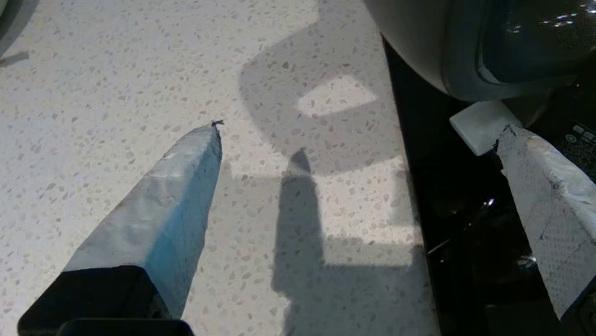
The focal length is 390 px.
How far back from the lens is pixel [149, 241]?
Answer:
8.4 centimeters.
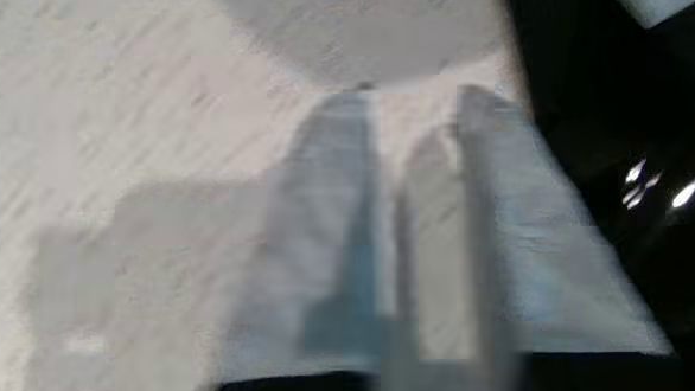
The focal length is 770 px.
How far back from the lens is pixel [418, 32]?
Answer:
20.4 centimeters.
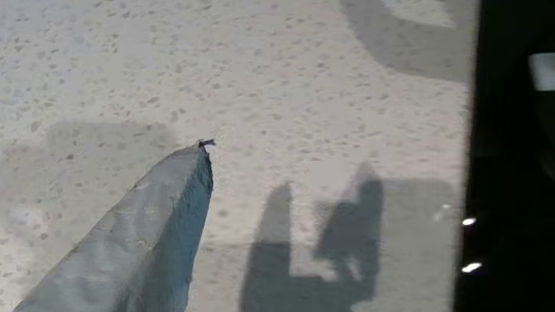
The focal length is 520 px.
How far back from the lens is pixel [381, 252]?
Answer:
23.7 centimeters.
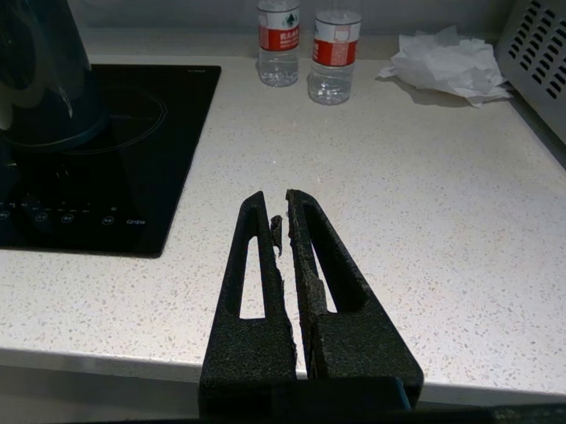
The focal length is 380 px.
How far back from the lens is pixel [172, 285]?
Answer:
34.2 centimeters.
